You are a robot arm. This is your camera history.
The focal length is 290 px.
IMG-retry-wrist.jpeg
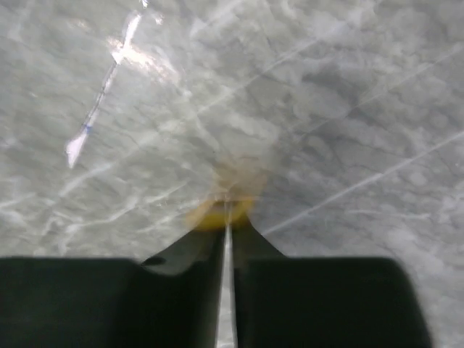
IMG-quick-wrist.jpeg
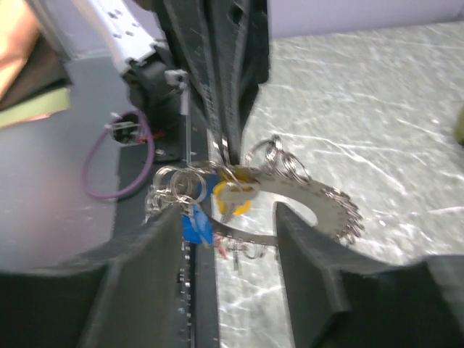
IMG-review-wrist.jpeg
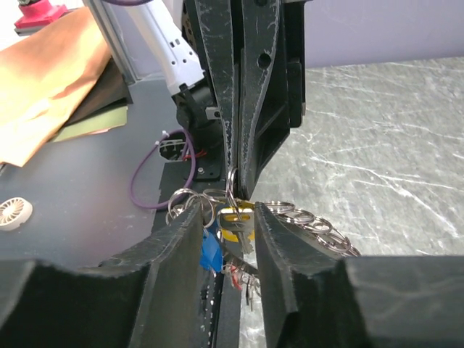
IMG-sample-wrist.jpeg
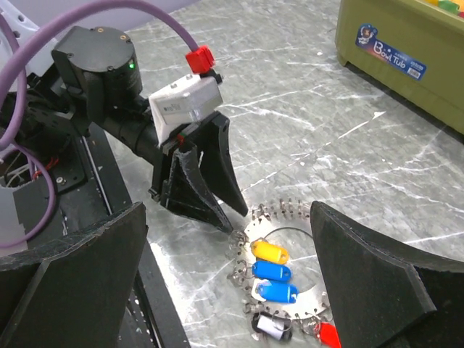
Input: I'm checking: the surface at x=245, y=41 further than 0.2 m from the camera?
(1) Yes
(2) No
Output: 1
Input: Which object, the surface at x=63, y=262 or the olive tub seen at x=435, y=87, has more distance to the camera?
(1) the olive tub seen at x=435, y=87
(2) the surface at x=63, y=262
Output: 1
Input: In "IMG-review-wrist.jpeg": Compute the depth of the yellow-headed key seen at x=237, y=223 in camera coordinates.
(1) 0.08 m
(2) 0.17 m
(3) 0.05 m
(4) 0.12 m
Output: 2
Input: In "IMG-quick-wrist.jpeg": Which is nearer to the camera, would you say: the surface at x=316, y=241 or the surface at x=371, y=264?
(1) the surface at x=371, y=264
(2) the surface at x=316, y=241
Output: 1
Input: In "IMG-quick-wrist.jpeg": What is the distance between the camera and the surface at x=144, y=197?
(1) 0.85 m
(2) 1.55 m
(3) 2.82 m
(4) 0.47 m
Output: 4
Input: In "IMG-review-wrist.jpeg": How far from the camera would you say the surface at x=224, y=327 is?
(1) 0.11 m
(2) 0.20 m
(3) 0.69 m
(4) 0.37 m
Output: 4
